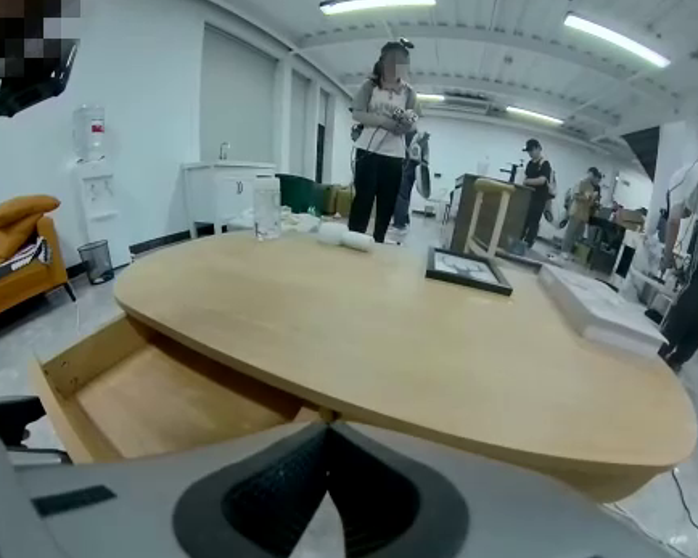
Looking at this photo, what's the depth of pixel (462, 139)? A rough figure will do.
463cm

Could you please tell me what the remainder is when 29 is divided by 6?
The remainder is 5, because 6 times 4 is 24 and 29 minus 24 is 5.

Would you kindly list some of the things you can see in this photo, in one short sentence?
I can see a wooden table, a framed item, a water dispenser, a mesh bin, an orange seat and several people.

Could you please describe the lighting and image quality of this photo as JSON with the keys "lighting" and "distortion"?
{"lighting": "bright indoor lighting from ceiling lights", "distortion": "wide-angle curved distortion"}

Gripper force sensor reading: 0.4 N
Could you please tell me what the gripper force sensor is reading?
The gripper force sensor is reading 0.4 N.

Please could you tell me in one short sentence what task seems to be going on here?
The gripper is in front of a wooden table with its drawer open, so the task may involve using the drawer, though the exact goal isn't clear.

